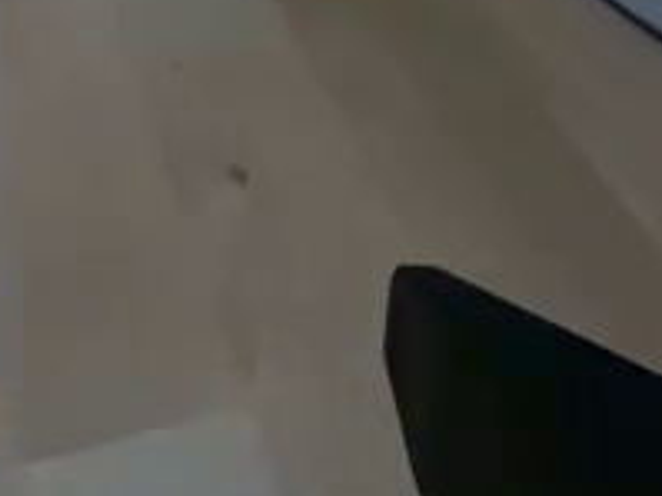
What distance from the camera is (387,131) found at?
259 millimetres

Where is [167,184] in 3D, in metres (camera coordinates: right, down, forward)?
(-0.038, -0.015, 0.251)

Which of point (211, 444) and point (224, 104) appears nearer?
point (211, 444)

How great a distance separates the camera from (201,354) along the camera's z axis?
8.63 inches

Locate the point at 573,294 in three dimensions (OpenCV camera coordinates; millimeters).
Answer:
(45, 8, 227)

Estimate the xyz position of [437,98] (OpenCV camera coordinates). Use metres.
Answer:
(0.024, -0.036, 0.266)

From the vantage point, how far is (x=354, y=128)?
26.1cm

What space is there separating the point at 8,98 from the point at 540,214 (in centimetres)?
13.4

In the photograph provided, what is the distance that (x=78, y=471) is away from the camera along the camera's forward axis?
202 millimetres

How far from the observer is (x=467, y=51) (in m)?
0.28

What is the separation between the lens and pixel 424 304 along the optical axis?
0.10m

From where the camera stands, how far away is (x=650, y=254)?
0.23 m

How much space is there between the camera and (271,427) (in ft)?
0.68

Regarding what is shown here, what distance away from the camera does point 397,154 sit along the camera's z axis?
0.834 feet

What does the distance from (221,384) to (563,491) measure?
13.8 centimetres

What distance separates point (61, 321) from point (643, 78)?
0.14 m

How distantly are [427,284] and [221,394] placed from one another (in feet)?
0.37

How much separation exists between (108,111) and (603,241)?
119 mm
